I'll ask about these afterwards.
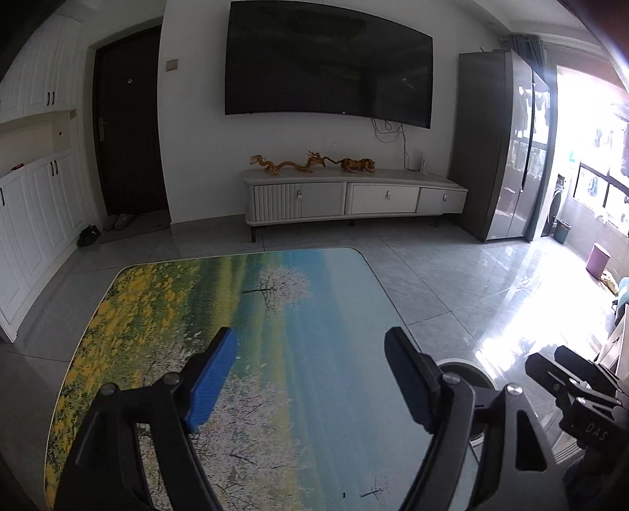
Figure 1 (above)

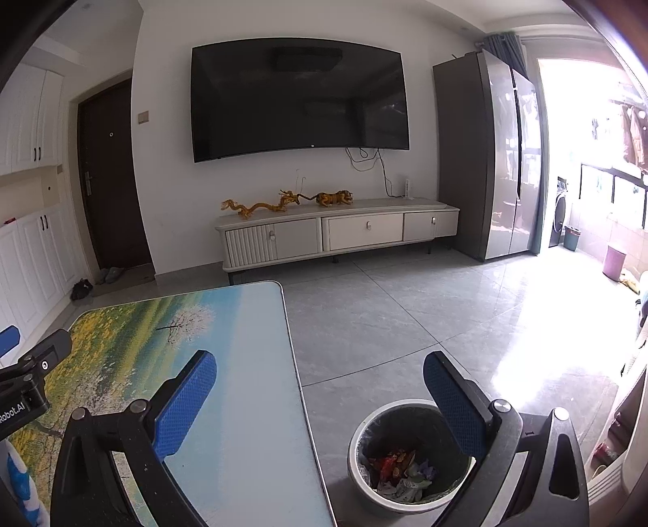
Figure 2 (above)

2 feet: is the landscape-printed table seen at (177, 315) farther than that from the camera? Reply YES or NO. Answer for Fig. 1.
NO.

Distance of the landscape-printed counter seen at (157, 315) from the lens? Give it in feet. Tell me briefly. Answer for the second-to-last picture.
About 1.2 feet.

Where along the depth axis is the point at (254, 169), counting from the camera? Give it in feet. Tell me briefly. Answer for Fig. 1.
4.9 feet, roughly.

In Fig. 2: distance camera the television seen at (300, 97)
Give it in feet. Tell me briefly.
It's about 4.3 feet away.

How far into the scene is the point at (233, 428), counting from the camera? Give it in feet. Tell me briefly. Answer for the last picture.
Its depth is about 0.8 feet.

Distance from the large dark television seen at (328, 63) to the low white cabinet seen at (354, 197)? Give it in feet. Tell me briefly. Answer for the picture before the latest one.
It's about 3.2 feet.

